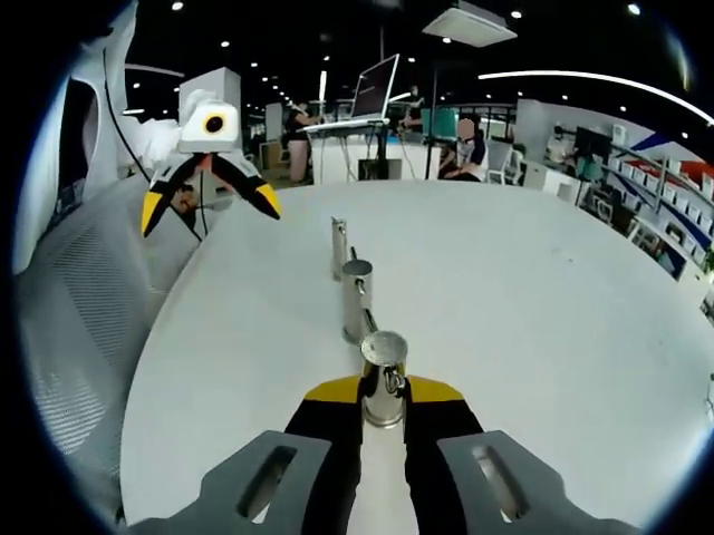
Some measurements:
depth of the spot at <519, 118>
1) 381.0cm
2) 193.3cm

1

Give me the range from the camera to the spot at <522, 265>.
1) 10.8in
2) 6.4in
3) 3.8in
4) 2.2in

1

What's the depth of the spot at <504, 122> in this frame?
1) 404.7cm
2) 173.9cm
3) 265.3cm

1

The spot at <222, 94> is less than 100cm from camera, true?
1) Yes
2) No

2

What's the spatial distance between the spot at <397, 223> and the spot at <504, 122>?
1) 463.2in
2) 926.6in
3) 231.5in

3

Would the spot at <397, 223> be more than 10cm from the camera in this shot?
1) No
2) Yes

2

